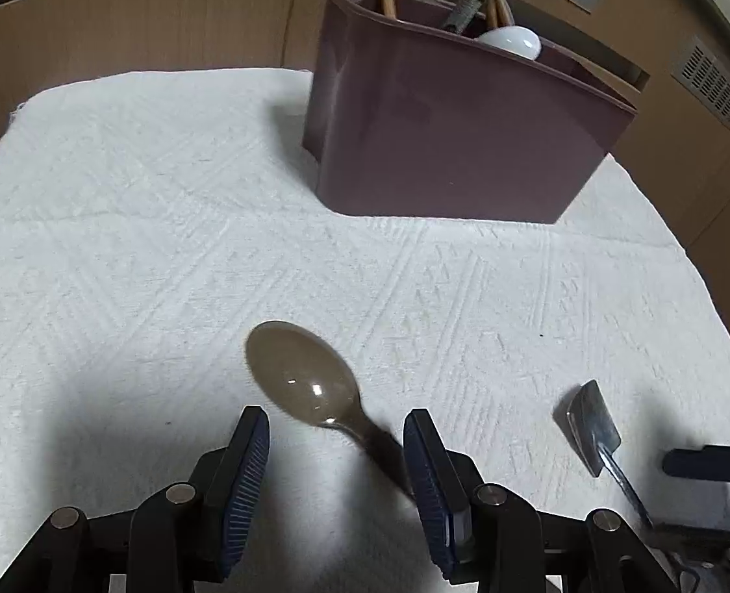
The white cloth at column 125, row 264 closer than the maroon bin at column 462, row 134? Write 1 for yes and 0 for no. 1
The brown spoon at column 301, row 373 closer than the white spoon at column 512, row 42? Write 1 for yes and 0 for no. 1
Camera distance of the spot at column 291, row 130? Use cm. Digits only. 24.2
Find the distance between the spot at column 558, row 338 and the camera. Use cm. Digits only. 19.7
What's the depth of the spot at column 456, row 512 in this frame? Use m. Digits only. 0.071
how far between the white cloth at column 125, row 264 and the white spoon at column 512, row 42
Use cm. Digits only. 21.7
